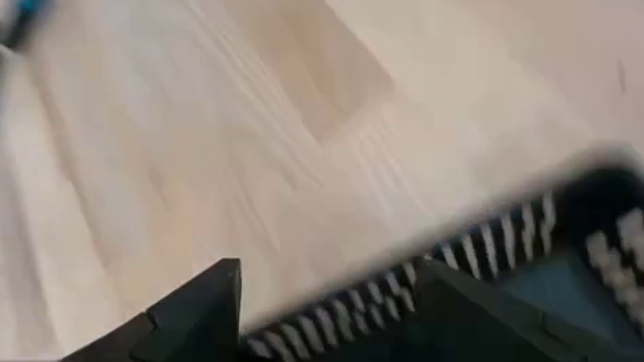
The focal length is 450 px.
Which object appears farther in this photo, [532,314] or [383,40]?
[383,40]

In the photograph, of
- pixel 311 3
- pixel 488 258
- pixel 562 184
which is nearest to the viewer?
pixel 562 184

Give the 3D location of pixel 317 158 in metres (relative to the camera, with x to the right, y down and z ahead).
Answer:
(-0.003, -0.011, 0.222)

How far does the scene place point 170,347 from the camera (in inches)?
2.39

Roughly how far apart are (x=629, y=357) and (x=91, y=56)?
332 mm

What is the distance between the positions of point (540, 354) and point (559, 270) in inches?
4.87

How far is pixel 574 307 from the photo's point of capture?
0.168 m

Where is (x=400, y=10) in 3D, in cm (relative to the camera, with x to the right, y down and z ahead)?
(3.9, -8.7, 23.5)

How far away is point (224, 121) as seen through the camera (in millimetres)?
247

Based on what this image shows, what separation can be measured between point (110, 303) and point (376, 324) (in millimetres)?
147

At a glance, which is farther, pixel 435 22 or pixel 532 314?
pixel 435 22

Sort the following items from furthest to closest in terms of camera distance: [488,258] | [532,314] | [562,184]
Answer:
[488,258] > [562,184] > [532,314]

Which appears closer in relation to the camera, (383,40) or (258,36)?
(383,40)

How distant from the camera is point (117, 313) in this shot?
227 millimetres

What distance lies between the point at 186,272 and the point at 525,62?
188mm

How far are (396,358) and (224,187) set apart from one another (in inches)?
4.69

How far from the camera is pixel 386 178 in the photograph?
0.681 feet

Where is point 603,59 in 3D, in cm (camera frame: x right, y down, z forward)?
(11.6, -5.0, 19.7)

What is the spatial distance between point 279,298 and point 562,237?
117 millimetres

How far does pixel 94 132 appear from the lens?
27.7cm

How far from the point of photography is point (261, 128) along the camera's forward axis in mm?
238

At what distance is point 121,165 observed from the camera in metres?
0.260

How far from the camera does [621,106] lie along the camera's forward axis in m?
0.188
